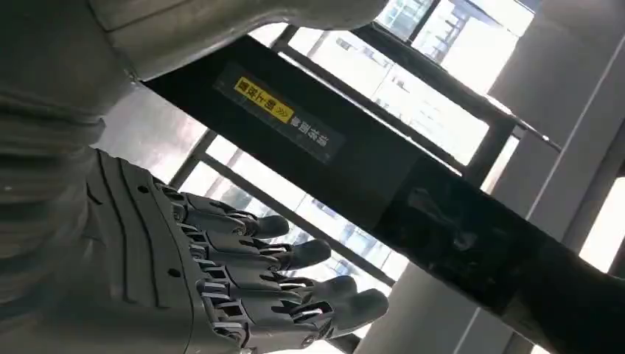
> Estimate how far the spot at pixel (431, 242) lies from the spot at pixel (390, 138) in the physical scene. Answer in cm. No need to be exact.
16 cm.
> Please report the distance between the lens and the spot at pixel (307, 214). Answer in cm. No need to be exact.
311 cm.
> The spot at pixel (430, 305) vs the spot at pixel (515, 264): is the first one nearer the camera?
Nope.
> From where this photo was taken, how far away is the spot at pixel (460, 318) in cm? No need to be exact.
239 cm.
